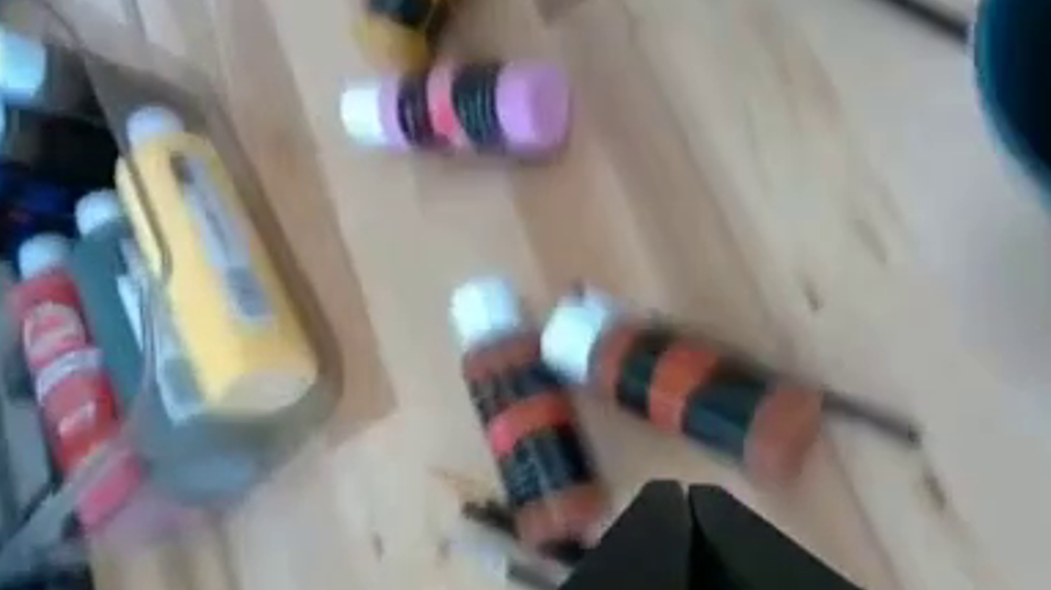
**Question:** If this photo were mirrored top-to-bottom, would the white cap at [481, 305] appear on the right or left of the yellow bottle at [245, 338]?
**Answer:** right

**Question:** If a finger tracing straight across the picture must touch the white cap at [481, 305] before the yellow bottle at [245, 338], does it start from the left or right?
**Answer:** right

